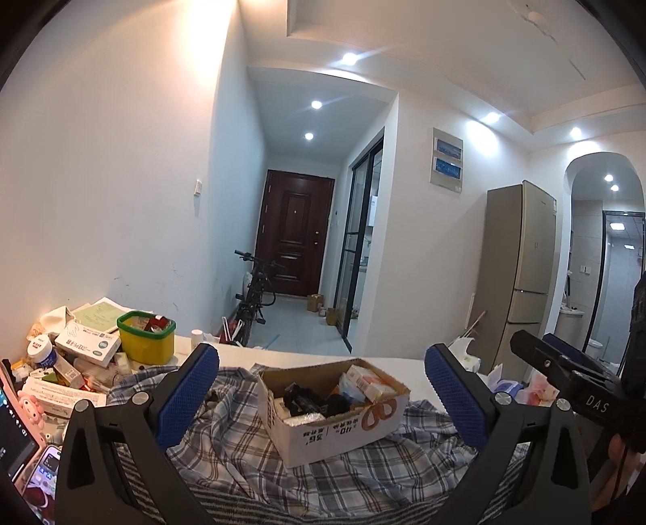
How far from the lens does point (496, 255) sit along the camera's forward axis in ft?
5.406

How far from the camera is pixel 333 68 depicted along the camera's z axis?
148.6 centimetres

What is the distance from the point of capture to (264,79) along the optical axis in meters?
1.617

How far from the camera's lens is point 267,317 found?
122.78 inches

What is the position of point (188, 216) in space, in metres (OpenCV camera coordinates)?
(-0.757, -0.319, 1.231)

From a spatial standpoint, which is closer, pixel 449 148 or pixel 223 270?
pixel 449 148

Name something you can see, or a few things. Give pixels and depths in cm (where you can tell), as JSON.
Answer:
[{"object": "bicycle", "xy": [254, 295]}, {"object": "red-and-white carton", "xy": [370, 382], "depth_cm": 36.5}, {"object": "open cardboard box", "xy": [335, 424], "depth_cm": 28.7}, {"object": "crumpled plaid shirt", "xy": [259, 469], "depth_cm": 25.5}]

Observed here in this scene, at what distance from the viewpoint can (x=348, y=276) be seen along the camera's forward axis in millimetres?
2992

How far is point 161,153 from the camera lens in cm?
78.4

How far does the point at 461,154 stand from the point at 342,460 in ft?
7.302

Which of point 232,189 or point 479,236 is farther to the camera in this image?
point 232,189

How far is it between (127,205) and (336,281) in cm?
298.9

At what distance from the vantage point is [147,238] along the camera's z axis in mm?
840

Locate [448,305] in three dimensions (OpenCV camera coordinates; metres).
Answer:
(1.037, 0.270, 1.851)

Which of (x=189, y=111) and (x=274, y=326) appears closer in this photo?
(x=189, y=111)

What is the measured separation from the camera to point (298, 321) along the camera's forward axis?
319.2 cm

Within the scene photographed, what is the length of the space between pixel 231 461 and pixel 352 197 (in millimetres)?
3281

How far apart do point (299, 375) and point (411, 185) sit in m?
1.683
